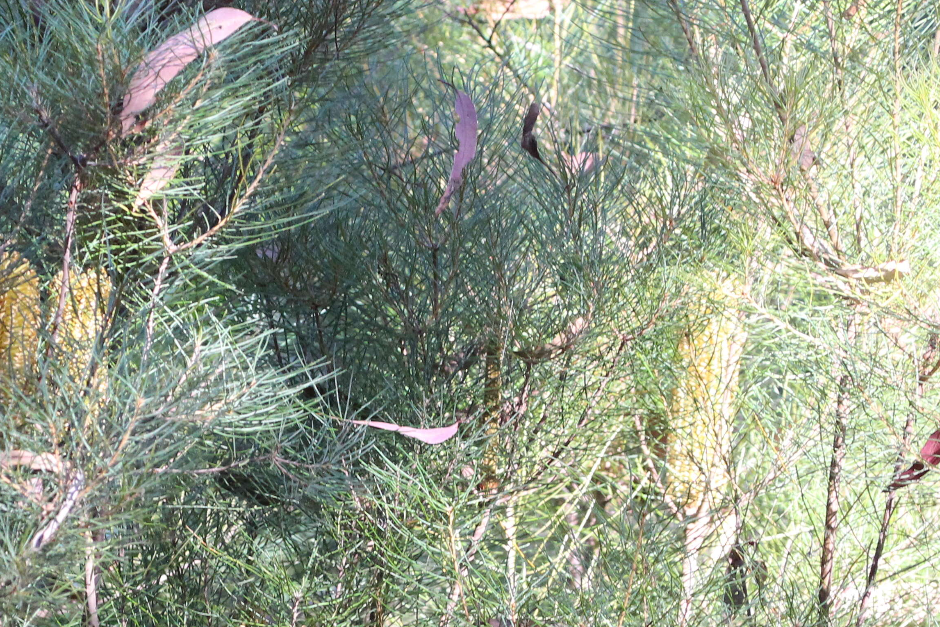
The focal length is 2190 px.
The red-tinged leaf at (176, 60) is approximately 1.7 cm in width.
